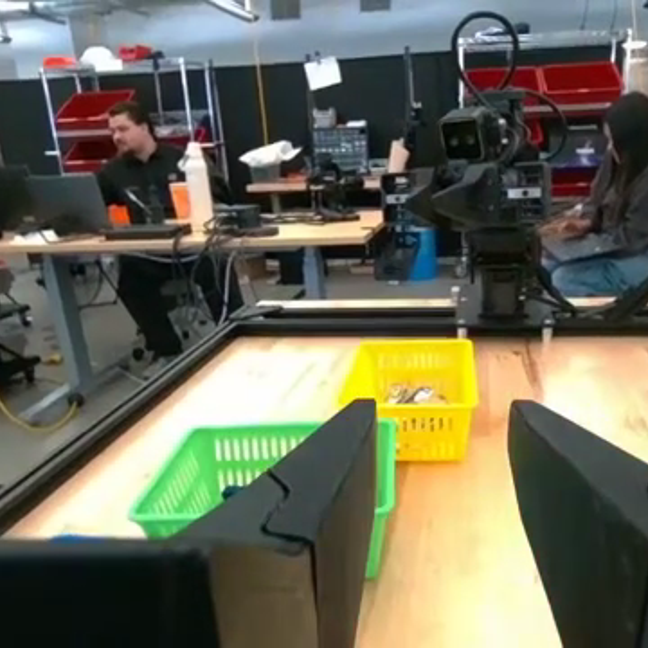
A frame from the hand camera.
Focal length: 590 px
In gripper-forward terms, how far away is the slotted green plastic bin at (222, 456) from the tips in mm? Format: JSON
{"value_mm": 275}
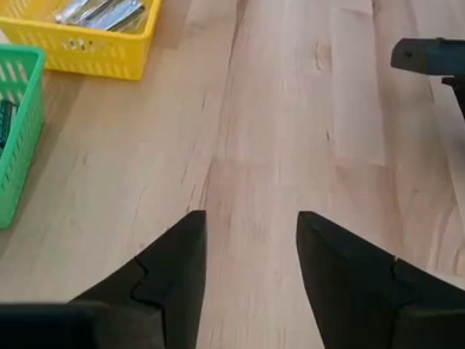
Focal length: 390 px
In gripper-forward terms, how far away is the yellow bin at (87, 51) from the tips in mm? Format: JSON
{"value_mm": 191}
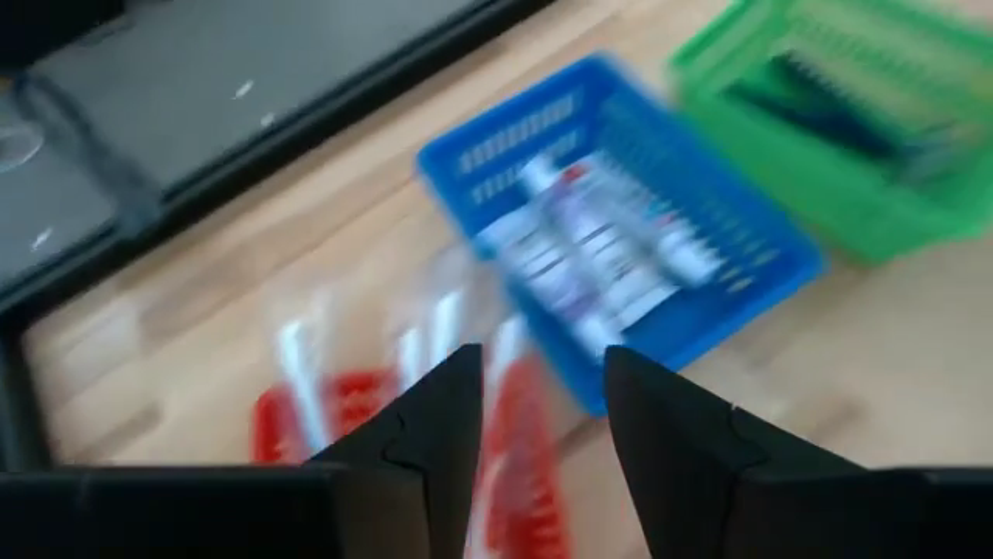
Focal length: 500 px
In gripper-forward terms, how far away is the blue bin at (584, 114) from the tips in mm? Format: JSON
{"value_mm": 195}
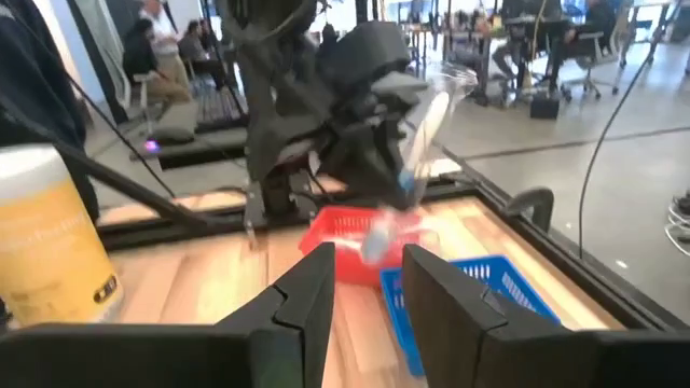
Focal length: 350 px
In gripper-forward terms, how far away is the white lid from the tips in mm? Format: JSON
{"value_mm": 248}
